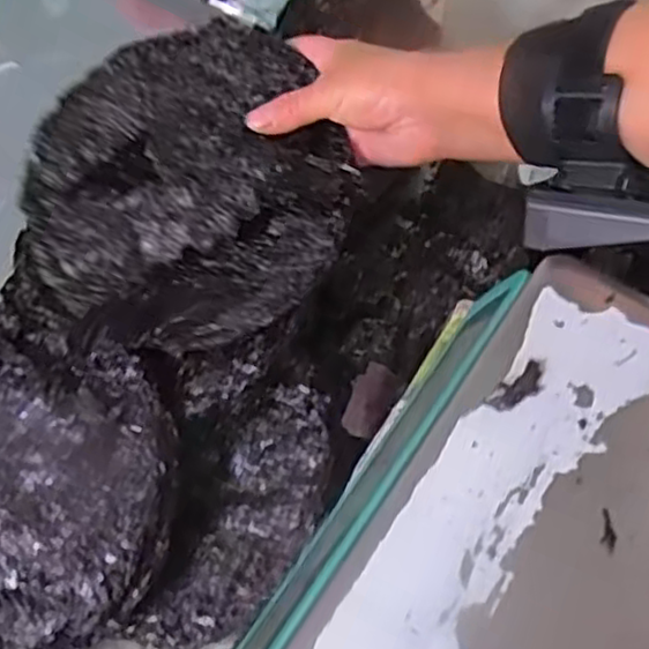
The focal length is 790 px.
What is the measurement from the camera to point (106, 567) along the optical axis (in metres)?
0.41

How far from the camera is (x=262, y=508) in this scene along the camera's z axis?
0.46 m

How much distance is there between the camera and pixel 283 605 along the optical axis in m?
0.35

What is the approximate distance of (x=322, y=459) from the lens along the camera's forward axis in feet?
1.51

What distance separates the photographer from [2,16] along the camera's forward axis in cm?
68.3

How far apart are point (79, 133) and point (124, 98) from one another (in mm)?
34

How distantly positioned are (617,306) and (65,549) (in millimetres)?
303

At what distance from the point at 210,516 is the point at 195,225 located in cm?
16.9

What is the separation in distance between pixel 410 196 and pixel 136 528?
321 millimetres

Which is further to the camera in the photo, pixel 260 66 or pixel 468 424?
pixel 260 66

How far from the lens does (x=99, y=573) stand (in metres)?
0.41

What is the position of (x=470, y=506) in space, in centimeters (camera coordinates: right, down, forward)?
(5.8, 7.2, 31.3)

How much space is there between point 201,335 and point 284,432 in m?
0.08

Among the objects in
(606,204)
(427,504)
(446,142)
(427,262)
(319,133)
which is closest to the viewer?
(427,504)

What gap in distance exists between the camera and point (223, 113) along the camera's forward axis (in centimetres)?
47.2

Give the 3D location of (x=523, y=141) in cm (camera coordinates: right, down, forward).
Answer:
(9.9, -9.1, 39.2)

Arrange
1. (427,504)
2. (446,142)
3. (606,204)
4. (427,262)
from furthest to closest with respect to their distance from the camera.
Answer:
(427,262), (446,142), (606,204), (427,504)

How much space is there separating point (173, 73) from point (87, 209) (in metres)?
0.10

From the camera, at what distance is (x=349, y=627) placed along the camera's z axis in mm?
293

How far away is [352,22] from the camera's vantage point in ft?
2.27

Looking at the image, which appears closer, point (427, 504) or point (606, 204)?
point (427, 504)

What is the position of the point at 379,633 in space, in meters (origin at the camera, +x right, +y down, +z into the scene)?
(0.020, 0.113, 0.292)
